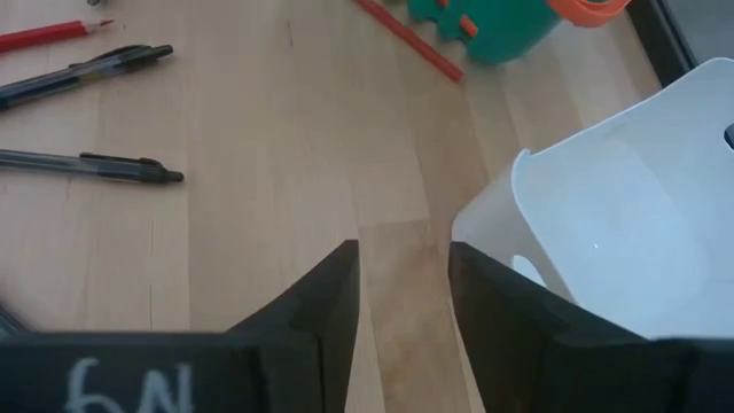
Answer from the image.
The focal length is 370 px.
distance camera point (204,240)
20.0cm

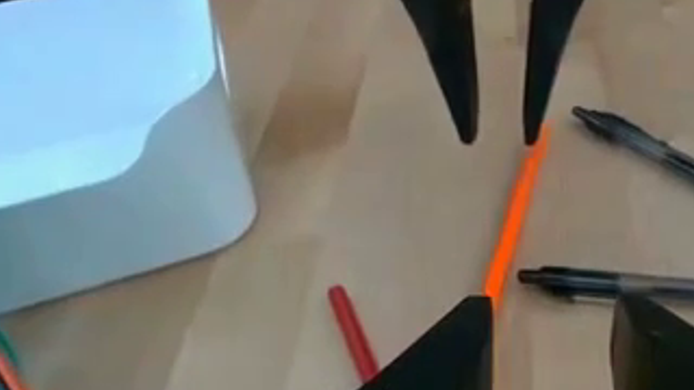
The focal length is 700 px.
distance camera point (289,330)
29.3cm

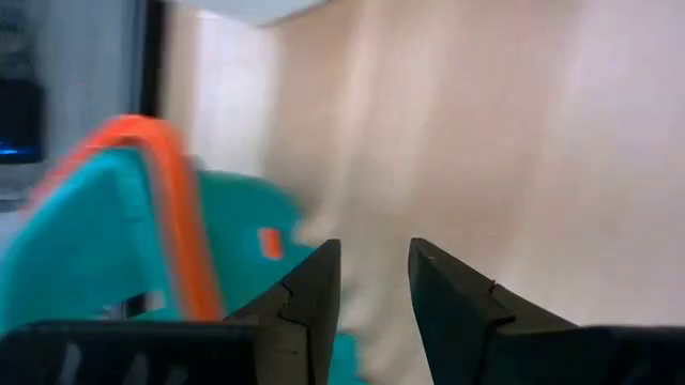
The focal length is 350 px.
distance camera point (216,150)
22.4cm

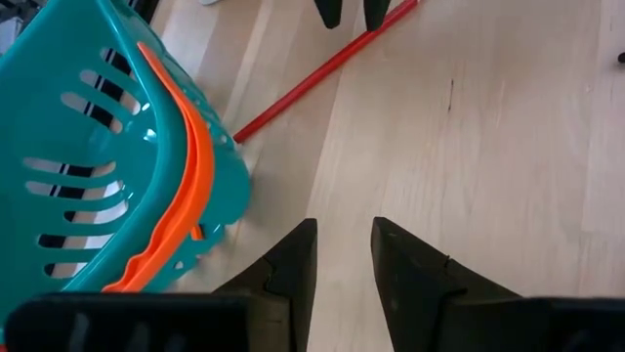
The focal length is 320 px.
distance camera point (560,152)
15.7cm

